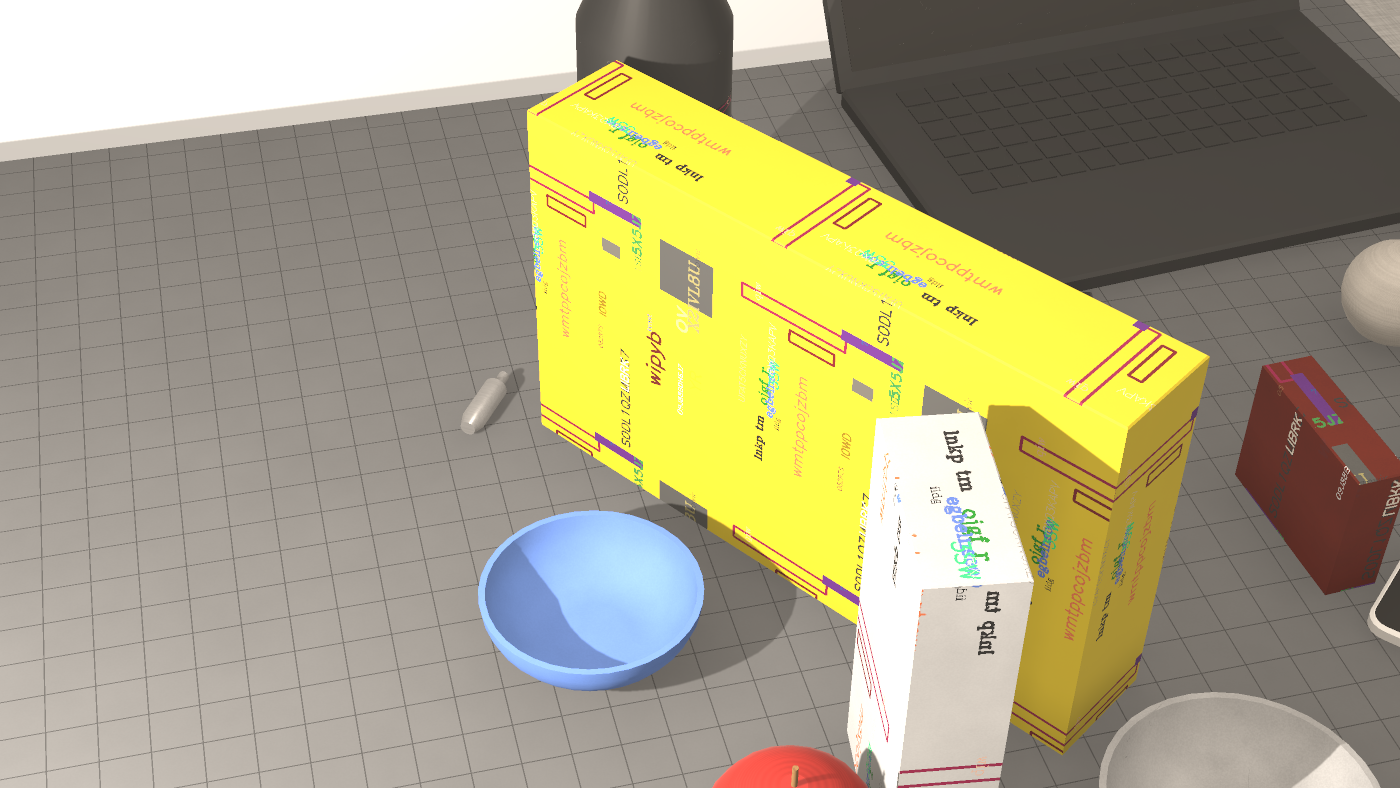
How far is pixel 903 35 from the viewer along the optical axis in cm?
126.9

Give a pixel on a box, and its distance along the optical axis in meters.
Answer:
(936, 609), 0.716 meters

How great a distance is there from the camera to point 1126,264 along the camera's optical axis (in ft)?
3.714

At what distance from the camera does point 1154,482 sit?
81.3cm

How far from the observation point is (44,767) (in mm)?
873

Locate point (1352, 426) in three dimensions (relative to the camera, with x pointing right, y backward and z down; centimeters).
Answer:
(29.9, -94.2, 1.5)

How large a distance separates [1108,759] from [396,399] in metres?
0.412

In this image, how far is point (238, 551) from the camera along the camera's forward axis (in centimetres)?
97.2

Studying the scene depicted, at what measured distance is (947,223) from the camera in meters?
1.159

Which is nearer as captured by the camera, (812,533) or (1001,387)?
(1001,387)

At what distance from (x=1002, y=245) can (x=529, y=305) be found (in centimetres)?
26.4

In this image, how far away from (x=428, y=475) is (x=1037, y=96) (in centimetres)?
47.4

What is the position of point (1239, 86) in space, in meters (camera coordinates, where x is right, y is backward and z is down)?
(0.333, -1.270, -0.190)

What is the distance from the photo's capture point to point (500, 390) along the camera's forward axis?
3.438ft

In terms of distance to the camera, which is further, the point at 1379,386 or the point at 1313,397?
the point at 1379,386

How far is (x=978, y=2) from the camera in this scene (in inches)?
50.41

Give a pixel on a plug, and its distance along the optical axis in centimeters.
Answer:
[484, 403], 103.7 centimeters

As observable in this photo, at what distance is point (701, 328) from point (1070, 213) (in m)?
0.340

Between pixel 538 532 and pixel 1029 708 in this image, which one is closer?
pixel 1029 708
